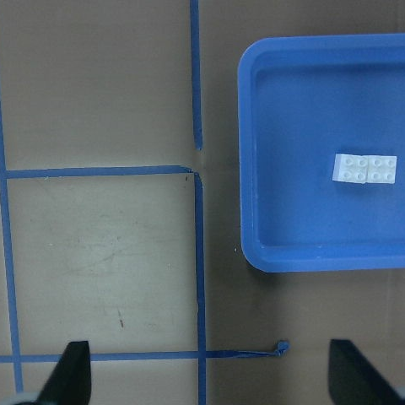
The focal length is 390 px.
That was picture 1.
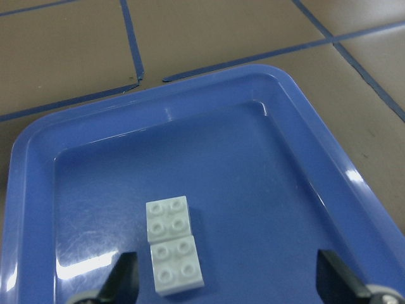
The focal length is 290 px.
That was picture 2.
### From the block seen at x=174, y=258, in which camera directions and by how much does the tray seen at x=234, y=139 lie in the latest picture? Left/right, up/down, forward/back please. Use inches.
1.9 inches right, 3.4 inches up, 3.1 inches forward

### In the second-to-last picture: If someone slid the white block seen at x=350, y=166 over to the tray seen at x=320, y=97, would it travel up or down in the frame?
up

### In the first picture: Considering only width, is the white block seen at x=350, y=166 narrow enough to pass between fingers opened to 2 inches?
yes

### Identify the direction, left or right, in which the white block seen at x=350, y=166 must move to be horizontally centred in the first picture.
left

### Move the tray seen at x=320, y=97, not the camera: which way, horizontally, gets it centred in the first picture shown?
left

